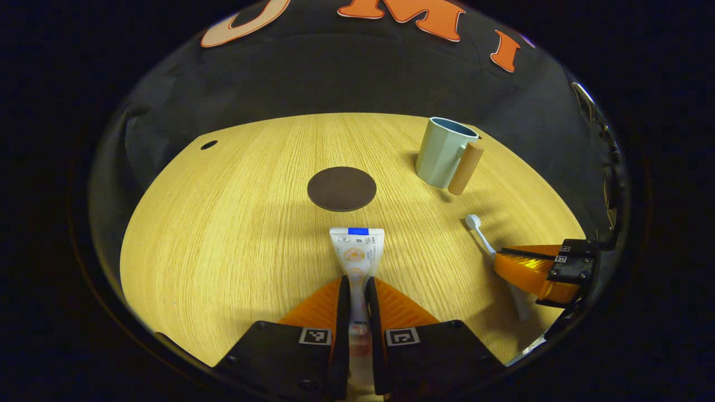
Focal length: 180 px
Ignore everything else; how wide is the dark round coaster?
It's about 95 millimeters across.
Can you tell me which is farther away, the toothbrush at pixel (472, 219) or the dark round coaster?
Farther: the dark round coaster
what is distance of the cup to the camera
205 millimeters, roughly.
